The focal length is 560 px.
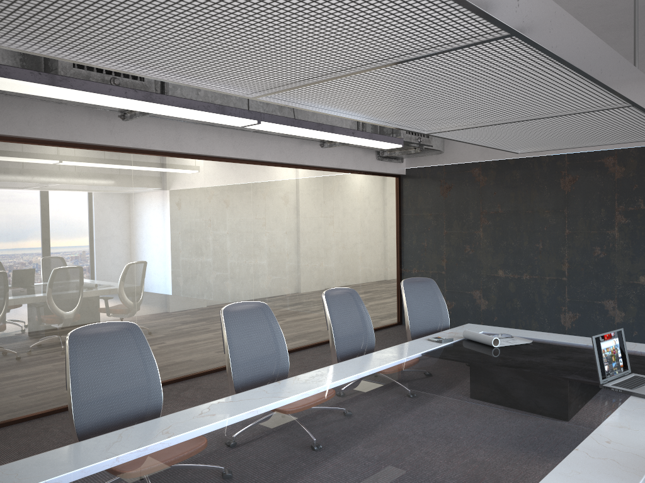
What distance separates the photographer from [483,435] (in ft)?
7.85

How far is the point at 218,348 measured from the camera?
6380 millimetres

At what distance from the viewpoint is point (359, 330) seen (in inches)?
169

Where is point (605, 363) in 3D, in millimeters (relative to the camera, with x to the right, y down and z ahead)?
(1557, 675, 3079)

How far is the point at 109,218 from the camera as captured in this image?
212 inches

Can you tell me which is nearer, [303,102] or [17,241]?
[303,102]

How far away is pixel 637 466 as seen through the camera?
206 centimetres

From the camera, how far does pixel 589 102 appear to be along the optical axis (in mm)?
3078

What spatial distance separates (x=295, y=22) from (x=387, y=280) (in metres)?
7.27

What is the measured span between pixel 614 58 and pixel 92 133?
168 inches

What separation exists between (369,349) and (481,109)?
2.03 meters

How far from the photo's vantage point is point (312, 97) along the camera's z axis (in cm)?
285

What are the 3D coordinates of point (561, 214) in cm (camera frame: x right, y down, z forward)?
(316, -35, 739)

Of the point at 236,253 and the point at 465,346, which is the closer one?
the point at 465,346

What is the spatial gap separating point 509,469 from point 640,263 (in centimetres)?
572

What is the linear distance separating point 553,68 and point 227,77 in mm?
1409

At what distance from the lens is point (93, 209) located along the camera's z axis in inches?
207

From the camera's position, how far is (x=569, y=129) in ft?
13.2

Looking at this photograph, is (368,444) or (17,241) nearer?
(368,444)

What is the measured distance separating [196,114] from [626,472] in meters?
3.24

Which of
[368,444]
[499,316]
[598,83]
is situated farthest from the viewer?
[499,316]

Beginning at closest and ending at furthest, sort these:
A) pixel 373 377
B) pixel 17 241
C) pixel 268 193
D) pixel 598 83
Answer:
pixel 598 83
pixel 373 377
pixel 17 241
pixel 268 193

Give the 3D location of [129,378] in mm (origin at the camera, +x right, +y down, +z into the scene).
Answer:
(-990, 706, 2864)
